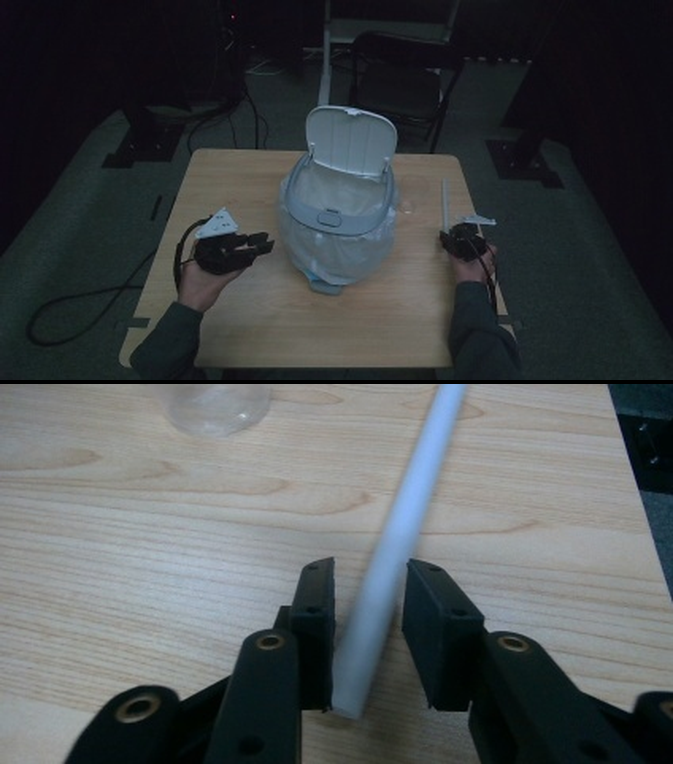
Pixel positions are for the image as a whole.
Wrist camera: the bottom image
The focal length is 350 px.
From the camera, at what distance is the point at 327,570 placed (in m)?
0.090

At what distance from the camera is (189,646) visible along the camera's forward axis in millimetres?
107

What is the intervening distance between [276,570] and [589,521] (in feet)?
0.394

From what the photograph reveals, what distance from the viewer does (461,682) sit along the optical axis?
0.075 metres

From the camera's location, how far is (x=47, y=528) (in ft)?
0.422

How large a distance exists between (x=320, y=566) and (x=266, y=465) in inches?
2.85

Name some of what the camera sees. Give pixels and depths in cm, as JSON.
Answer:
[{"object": "white rod", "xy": [397, 547], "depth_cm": 11.4}, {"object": "worktop", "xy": [120, 543], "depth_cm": 12.6}]

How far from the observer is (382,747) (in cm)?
9.4

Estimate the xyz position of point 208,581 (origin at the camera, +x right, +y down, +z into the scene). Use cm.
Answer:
(-4.4, 0.3, 11.8)

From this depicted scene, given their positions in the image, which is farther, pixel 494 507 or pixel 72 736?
pixel 494 507

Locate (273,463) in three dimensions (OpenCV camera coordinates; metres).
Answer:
(-0.026, -0.046, 0.145)

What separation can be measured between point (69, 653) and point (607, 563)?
18.3 centimetres

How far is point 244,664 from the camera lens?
0.205ft

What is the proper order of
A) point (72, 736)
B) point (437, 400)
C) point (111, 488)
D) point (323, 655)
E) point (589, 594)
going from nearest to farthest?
point (323, 655) → point (72, 736) → point (589, 594) → point (111, 488) → point (437, 400)

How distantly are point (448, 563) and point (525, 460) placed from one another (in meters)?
0.066

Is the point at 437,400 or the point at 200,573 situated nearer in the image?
the point at 200,573

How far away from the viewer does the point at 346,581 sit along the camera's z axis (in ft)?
0.391

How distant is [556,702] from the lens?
0.054m
